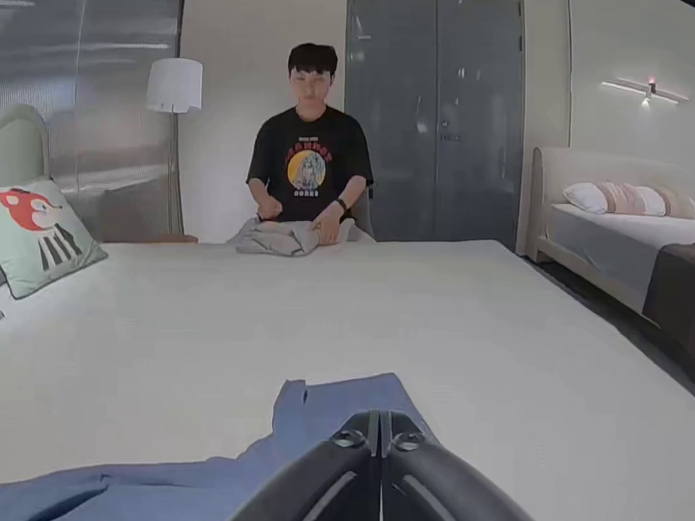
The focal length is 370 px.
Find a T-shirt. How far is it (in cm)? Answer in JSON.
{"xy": [305, 164], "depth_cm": 143.3}
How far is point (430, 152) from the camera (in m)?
2.79
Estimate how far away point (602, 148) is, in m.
2.82
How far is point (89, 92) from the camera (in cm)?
145.2
